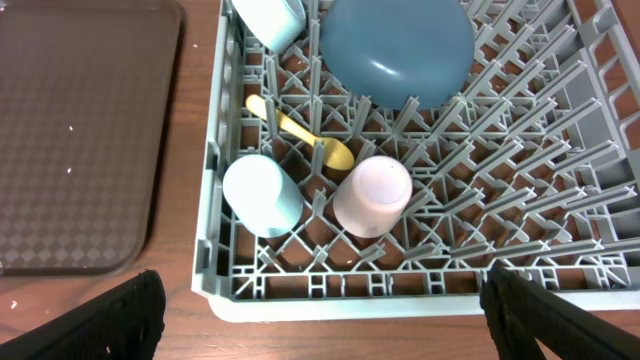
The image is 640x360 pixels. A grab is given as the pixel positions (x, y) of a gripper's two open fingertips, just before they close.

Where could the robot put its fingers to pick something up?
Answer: [[224, 216], [300, 180]]

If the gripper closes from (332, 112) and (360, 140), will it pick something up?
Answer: No

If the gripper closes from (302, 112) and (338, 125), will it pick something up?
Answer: No

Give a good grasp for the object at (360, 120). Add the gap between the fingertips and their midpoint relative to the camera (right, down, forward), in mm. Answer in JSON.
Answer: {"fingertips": [[347, 110], [374, 119]], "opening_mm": 34, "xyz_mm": [51, -74, 379]}

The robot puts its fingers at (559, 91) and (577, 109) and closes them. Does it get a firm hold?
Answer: No

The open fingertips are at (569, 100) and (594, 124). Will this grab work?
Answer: Yes

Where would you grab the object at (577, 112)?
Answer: [[570, 105], [588, 122]]

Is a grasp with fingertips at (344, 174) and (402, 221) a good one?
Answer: Yes

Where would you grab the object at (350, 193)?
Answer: [[340, 171], [408, 222]]

